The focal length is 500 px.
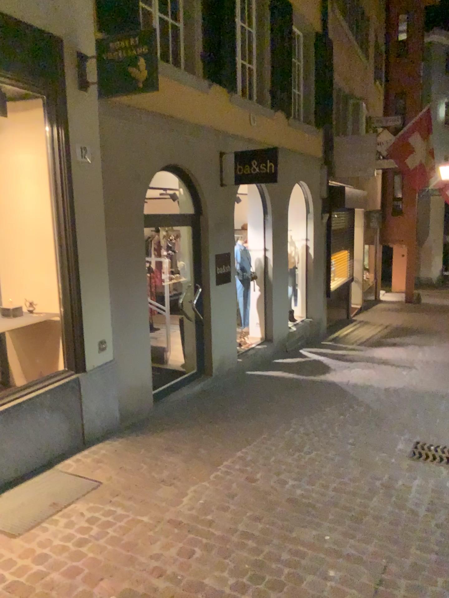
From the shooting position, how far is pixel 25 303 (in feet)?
14.1

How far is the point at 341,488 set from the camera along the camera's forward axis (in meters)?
3.56

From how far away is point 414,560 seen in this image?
2.72 meters

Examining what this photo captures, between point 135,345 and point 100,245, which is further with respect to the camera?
point 135,345

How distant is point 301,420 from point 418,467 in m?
1.24

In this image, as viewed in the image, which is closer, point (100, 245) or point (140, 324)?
point (100, 245)

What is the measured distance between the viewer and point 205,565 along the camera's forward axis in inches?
104

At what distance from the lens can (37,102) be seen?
155 inches

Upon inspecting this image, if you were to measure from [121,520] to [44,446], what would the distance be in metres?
1.16

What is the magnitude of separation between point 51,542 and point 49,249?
228 centimetres

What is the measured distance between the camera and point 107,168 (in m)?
4.51

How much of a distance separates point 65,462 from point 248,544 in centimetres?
174

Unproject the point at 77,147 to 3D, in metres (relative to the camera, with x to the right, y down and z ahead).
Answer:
(-1.21, -1.20, 4.11)

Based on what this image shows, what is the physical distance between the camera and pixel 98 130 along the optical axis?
14.2 feet

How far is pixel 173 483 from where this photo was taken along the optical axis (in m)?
3.56

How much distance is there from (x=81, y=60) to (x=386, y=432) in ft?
13.9

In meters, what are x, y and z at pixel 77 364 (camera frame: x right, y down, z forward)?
(-1.26, 0.62, 4.28)

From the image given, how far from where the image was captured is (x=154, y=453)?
13.4ft

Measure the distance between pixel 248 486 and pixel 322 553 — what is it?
2.90ft

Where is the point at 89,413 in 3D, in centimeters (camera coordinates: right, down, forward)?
(-118, 106, 434)
